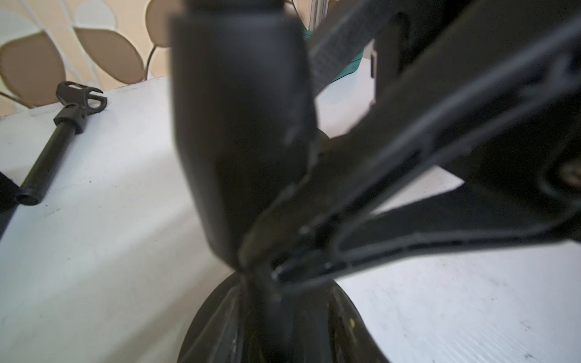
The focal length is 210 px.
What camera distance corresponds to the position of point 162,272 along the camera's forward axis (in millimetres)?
161

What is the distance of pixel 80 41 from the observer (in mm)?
320

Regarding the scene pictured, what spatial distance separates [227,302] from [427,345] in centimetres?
14.3

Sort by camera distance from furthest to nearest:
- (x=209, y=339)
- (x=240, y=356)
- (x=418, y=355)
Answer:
1. (x=418, y=355)
2. (x=240, y=356)
3. (x=209, y=339)

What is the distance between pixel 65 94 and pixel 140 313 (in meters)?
0.314

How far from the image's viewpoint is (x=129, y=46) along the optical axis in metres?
0.364

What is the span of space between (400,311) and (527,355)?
80 mm

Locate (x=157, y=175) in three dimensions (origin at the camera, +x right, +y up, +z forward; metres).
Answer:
(-0.147, 0.007, 0.227)

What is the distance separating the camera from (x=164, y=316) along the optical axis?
14.2 cm

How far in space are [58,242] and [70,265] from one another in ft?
0.097

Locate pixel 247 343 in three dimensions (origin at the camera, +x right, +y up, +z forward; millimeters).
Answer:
(-19, -66, 91)

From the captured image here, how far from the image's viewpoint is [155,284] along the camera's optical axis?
0.155 m

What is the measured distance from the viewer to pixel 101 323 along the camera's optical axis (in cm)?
13.7

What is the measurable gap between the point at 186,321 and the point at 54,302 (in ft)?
0.312

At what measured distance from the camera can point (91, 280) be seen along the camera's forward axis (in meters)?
0.154

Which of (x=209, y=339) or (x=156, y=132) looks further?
(x=156, y=132)

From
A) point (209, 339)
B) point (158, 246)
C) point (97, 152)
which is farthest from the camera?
point (97, 152)

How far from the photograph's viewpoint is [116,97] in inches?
13.13

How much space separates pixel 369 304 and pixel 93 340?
7.31 inches

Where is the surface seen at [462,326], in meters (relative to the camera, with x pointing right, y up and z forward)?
(0.121, -0.096, 0.150)

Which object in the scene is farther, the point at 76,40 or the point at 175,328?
the point at 76,40

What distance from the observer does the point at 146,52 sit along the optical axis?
0.386 metres

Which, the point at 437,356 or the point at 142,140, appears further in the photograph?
the point at 142,140
